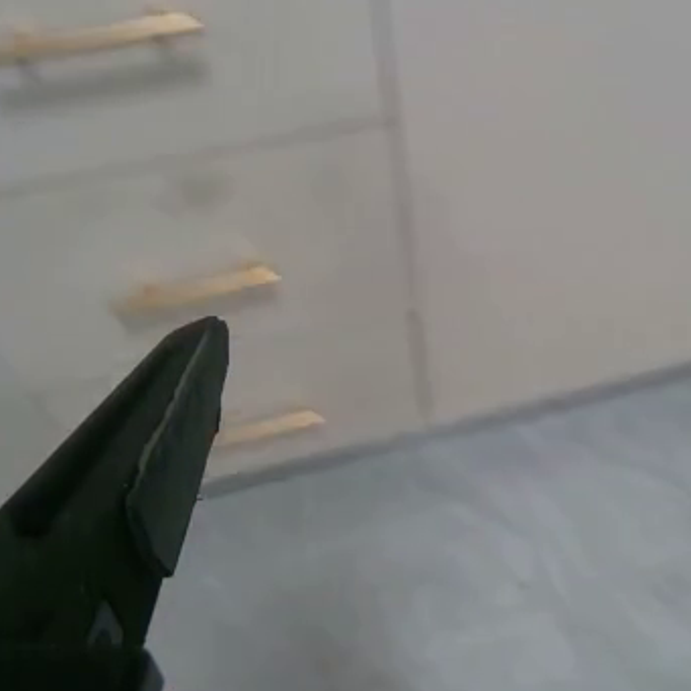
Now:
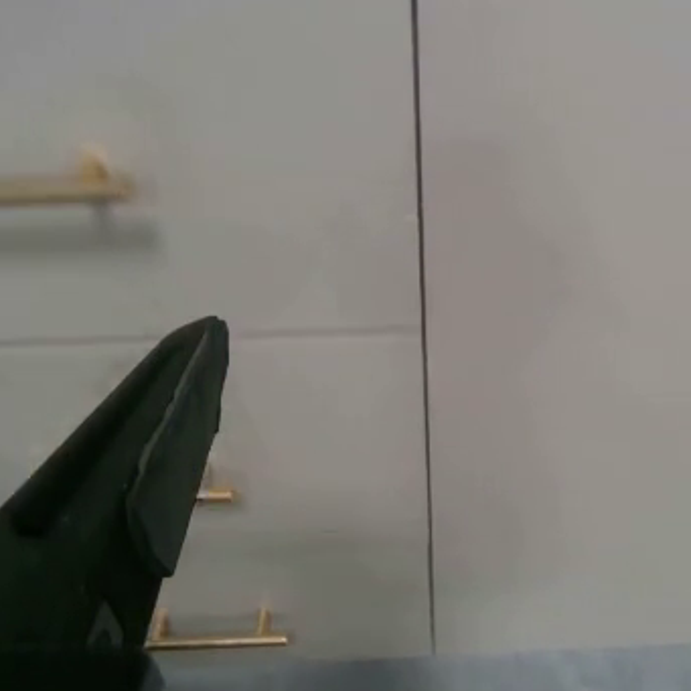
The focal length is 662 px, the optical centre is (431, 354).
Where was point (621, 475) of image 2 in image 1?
[542, 235]
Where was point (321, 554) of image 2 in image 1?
[334, 342]
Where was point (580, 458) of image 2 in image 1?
[513, 224]
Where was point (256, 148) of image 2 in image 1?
out of view
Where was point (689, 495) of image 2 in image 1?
[592, 249]
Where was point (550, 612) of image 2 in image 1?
[507, 382]
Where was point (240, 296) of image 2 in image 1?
[273, 109]
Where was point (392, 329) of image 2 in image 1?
[377, 124]
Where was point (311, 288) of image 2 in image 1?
[321, 96]
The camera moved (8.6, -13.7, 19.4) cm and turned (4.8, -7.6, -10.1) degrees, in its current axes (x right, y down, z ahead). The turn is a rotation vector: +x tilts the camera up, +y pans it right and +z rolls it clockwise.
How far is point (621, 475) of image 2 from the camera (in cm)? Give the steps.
Match in image 1: (542, 235)
Lens distortion: small
Corrected for the turn = (542, 235) rotated by (-4.8, 7.6, 10.1) degrees = (648, 318)
Parallax in y = 318 - 475 = -157 px
Pixels from centre = 318 - 354 = -36 px
Depth = (focal length × move down - pixels from centre × move ahead) / parallax = (662 × (-13.7) - (-36) × 19.4) / (-157) = (-9069.4 - (-698.4)) / (-157) = -8371 / (-157) = 53.3 cm
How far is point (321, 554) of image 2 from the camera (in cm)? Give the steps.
Match in image 1: (334, 342)
Lens distortion: small
Corrected for the turn = (334, 342) rotated by (-4.8, 7.6, 10.1) degrees = (421, 388)
Parallax in y = 388 - 554 = -166 px
Pixels from centre = 388 - 354 = 34 px
Depth = (focal length × move down - pixels from centre × move ahead) / parallax = (662 × (-13.7) - 34 × 19.4) / (-166) = (-9069.4 - 659.6) / (-166) = -9729 / (-166) = 58.6 cm
